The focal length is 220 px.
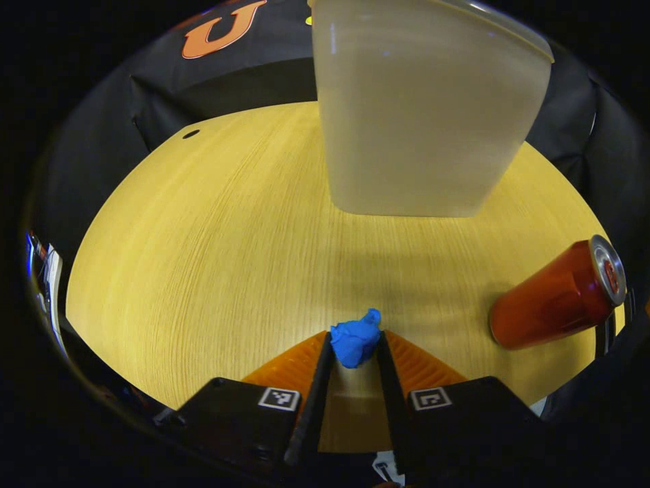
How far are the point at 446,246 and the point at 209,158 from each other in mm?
401

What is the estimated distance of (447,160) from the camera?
137 mm

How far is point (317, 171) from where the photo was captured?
26.3 centimetres

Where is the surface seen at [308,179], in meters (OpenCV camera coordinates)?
(-0.022, -0.088, 0.253)

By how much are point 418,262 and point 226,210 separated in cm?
21.6

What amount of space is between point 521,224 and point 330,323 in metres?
0.255

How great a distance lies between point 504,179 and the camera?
9.19 inches

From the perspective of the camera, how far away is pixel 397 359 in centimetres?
9.5

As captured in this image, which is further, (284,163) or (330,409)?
(284,163)

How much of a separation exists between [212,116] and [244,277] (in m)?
0.688

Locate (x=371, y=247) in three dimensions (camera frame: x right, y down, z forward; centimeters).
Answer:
(4.1, 0.3, 18.6)

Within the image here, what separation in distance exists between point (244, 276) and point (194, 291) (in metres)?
0.058

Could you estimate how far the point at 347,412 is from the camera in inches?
4.16

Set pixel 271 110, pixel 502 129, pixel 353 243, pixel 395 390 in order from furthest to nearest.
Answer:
pixel 271 110 → pixel 353 243 → pixel 502 129 → pixel 395 390

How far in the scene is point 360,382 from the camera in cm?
12.0

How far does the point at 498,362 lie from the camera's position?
106mm

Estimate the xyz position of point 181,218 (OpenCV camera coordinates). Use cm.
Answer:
(-19.0, -3.8, 23.7)

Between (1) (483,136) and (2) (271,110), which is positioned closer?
(1) (483,136)

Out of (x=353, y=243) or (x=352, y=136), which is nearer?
(x=352, y=136)

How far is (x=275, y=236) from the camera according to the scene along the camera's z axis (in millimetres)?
205

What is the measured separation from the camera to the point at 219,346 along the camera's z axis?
14.4 cm

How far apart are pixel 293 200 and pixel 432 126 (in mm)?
163

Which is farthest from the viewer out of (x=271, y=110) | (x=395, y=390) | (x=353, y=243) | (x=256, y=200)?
(x=271, y=110)
